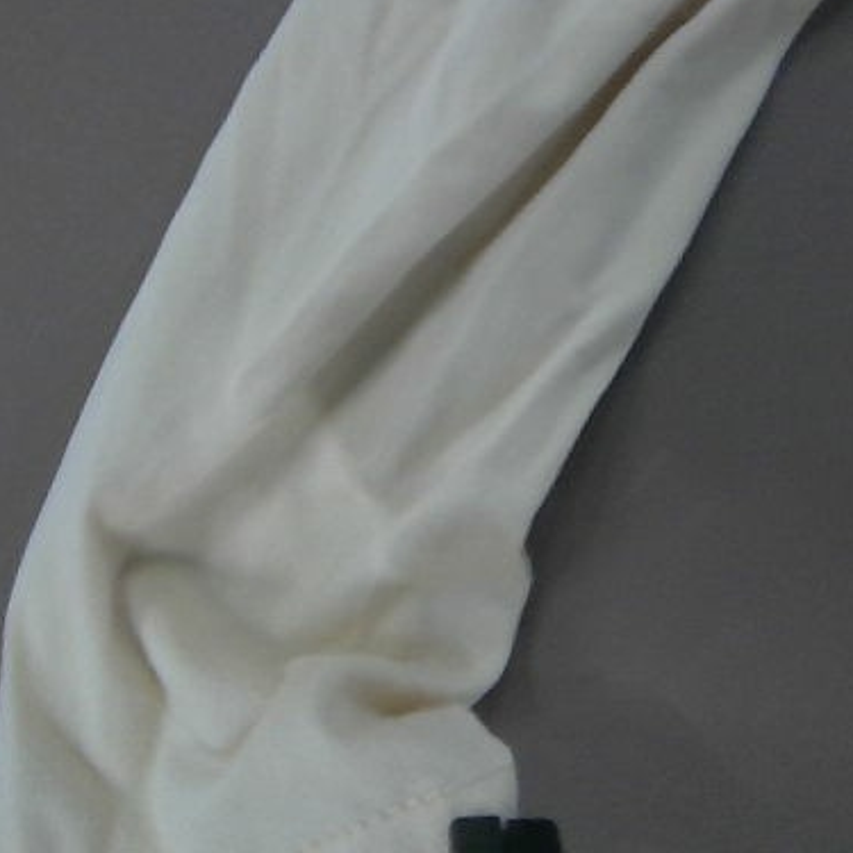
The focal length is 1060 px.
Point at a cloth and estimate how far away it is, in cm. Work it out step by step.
Pixel: (426, 237)
Edge pixels: (200, 167), (618, 364)
Span in the image = √((618 - 200)² + (364 - 167)²) = 462 px
Real span ≈ 8.5 cm
Distance from the camera = focal length · real span / span in the image = 1060 · 8.5 / 462 = 19.5 cm
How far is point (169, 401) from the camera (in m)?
0.187
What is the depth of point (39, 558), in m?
0.183
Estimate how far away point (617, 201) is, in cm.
19.6
